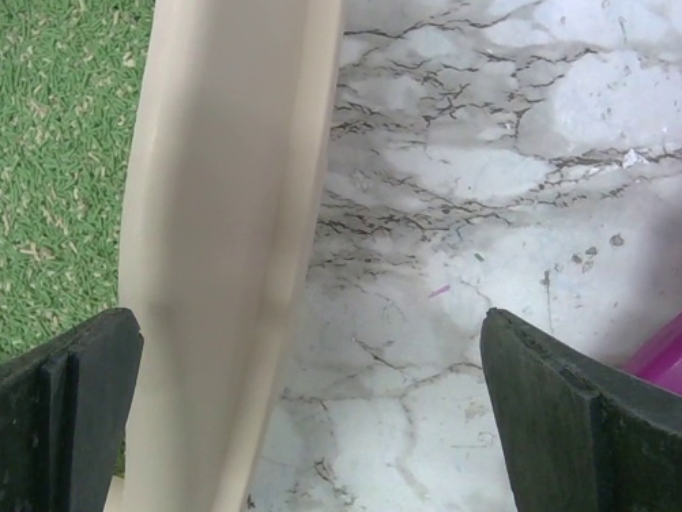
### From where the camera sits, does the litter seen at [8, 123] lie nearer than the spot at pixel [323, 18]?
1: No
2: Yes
1

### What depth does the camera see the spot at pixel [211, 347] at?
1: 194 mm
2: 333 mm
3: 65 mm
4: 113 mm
1

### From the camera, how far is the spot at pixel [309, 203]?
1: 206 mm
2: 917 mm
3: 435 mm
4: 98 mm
1

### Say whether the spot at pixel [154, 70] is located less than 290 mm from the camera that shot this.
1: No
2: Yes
2

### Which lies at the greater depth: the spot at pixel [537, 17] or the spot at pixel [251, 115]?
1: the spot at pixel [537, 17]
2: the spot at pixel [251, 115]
1

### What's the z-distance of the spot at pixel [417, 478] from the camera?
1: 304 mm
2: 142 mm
1

